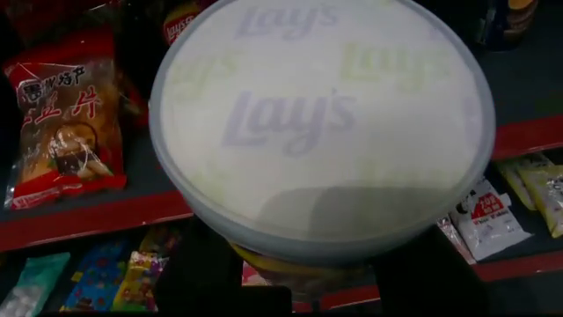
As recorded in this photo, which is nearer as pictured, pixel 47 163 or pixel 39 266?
pixel 47 163

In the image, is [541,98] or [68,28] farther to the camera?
[68,28]

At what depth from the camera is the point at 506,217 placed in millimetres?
649

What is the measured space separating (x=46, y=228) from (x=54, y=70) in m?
0.23

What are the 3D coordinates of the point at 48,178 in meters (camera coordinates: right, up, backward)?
(-0.323, -0.020, -0.395)

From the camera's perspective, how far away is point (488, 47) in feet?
1.48

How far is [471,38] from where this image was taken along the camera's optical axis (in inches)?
18.92

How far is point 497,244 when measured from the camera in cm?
62.7

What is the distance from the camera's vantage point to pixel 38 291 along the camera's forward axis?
2.523 ft

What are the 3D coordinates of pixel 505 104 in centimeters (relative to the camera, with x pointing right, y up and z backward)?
(28.0, 7.4, -35.7)

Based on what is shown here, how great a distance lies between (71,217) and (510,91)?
0.60 metres

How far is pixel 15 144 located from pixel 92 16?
10.74 inches

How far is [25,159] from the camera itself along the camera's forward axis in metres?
0.41

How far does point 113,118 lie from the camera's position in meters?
0.43

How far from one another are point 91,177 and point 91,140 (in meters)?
0.05

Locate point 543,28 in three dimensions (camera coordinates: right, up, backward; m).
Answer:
(0.423, 0.218, -0.463)

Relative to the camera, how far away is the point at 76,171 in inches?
15.37

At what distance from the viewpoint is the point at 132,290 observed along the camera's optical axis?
0.70 m

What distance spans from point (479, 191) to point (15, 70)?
37.08 inches

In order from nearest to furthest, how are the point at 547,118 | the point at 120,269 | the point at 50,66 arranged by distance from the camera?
the point at 547,118, the point at 50,66, the point at 120,269

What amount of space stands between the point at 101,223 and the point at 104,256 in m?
0.51

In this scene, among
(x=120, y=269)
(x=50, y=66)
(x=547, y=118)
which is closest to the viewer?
(x=547, y=118)

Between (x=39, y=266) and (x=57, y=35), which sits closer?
(x=57, y=35)
